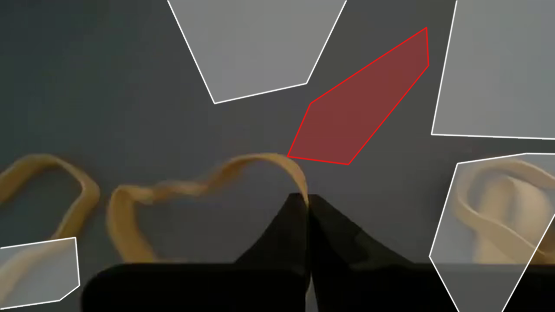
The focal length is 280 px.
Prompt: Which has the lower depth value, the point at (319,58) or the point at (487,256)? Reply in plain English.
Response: The point at (487,256).

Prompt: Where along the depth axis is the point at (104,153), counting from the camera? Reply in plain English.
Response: Roughly 202 millimeters from the viewpoint.

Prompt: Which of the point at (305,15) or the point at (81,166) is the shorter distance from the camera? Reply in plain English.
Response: The point at (81,166) is in front.

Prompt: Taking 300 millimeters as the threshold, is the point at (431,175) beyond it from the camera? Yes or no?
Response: no

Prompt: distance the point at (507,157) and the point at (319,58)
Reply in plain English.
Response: About 157 millimeters apart.

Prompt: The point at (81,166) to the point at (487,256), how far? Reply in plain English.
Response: My estimate is 274 millimeters.

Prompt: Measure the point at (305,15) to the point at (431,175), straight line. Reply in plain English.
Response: Looks like 173 millimeters.

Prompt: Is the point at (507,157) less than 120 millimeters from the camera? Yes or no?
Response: no

